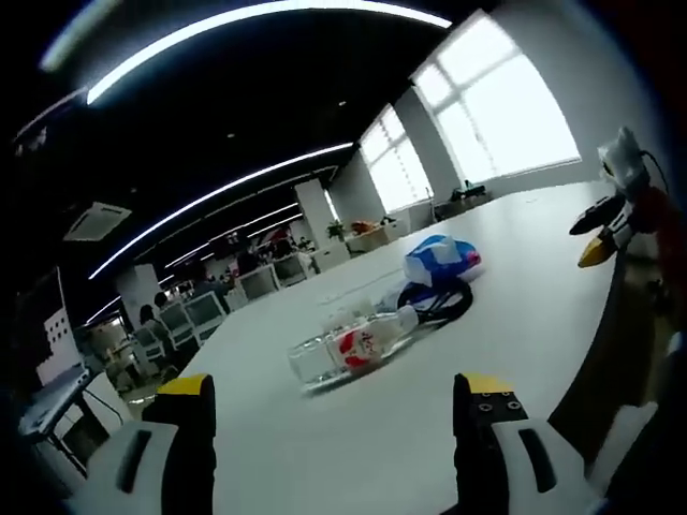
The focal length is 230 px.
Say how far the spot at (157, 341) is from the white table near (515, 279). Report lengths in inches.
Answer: 149.4 inches
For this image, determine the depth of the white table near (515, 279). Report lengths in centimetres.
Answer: 30.6 centimetres
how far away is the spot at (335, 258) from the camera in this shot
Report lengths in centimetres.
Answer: 361.4 centimetres
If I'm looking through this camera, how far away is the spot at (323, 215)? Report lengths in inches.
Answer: 208.8 inches
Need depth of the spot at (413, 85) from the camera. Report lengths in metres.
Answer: 2.552 metres
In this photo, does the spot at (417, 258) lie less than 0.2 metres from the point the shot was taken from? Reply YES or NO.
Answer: NO
